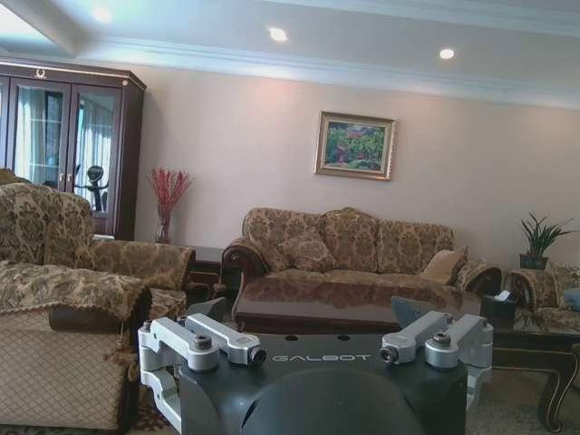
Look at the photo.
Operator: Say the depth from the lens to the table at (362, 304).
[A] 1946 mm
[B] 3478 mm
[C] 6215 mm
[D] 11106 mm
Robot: [A]
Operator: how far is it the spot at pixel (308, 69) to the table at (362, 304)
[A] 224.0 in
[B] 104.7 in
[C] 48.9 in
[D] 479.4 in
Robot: [B]
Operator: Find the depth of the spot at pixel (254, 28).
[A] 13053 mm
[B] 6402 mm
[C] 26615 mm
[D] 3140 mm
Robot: [D]
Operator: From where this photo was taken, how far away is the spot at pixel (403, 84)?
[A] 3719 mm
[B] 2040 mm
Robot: [A]
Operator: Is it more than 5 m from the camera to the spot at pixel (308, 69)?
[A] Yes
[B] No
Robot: [B]
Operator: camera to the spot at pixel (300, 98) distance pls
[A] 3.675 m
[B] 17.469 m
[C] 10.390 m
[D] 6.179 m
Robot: [A]
